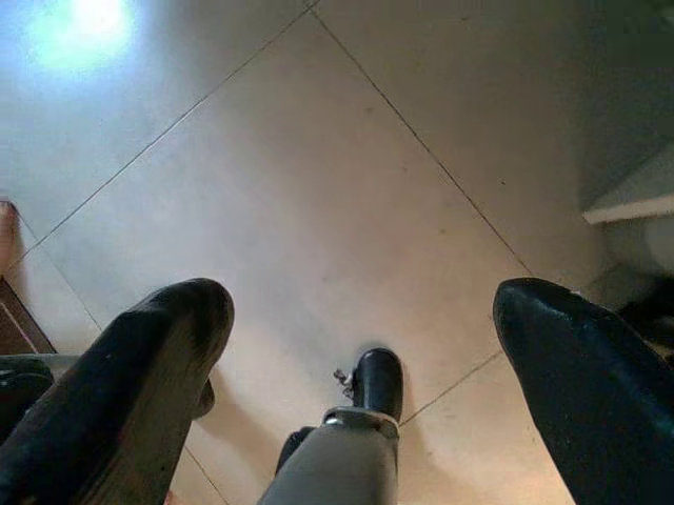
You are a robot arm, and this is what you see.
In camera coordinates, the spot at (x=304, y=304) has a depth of 64 centimetres.
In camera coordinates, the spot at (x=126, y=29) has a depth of 67 centimetres.
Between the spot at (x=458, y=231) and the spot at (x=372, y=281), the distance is 14 centimetres.
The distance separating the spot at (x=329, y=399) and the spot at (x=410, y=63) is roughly 51 centimetres.
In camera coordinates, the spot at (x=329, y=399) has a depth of 64 centimetres.
